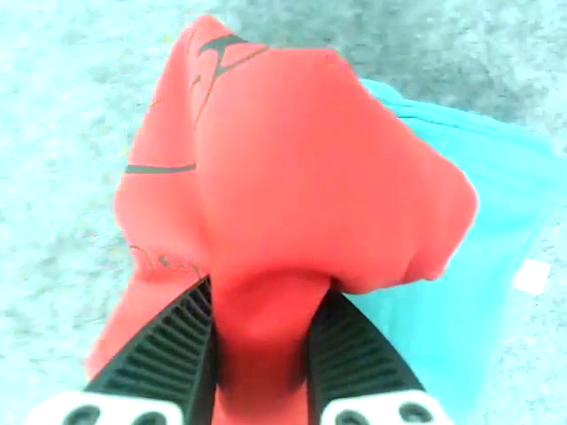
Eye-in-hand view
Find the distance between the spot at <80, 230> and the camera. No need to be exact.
238 millimeters, roughly.

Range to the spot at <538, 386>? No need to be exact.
Roughly 245 millimeters from the viewpoint.

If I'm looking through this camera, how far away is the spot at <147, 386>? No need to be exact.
Around 79 millimeters.

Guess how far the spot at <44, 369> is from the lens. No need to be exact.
That's 242 millimeters.

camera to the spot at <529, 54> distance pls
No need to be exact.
Roughly 233 millimeters.

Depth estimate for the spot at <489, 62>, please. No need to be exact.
Its depth is about 233 millimeters.

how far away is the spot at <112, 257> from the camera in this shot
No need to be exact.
Roughly 238 millimeters.

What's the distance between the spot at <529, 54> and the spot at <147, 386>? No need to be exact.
I'd say 260 millimeters.

